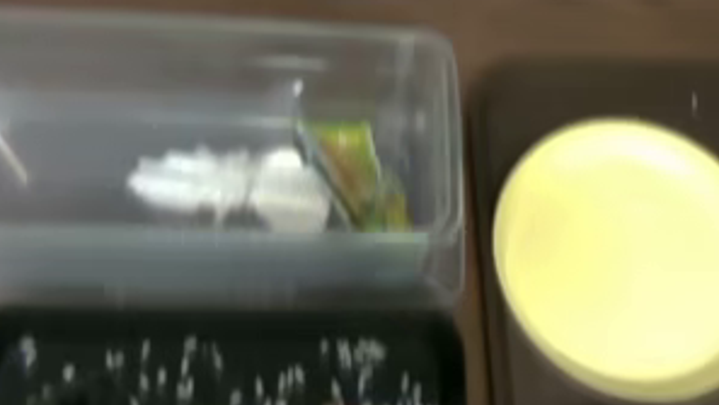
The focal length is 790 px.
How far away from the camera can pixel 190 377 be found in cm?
47.0

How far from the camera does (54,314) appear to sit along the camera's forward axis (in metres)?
0.46

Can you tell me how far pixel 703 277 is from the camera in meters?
0.50

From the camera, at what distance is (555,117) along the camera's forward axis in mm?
547

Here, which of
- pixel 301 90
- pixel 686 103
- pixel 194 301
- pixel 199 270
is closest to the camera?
pixel 199 270

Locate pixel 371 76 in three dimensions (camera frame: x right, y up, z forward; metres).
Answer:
(0.009, 0.079, 0.491)

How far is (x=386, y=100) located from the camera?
0.52 meters

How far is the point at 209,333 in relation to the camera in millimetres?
479

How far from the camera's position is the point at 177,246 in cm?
41.8

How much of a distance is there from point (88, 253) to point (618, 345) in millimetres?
308

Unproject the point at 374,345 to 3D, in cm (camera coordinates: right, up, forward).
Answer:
(1.0, -8.4, 47.9)

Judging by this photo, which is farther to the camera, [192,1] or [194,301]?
[192,1]

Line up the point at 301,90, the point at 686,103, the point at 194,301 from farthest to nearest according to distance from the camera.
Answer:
the point at 686,103 > the point at 301,90 > the point at 194,301

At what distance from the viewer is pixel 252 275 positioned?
45.2 centimetres

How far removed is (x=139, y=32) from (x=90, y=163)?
0.337 ft

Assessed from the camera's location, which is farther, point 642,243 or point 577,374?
point 642,243

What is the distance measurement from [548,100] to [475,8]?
0.316ft

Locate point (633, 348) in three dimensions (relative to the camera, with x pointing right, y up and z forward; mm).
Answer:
(169, -90, 479)

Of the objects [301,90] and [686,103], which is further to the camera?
[686,103]

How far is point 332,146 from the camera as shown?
1.691 ft

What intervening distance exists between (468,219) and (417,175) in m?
0.04

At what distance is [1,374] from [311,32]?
0.25 metres

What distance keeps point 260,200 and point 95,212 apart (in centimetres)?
10.2
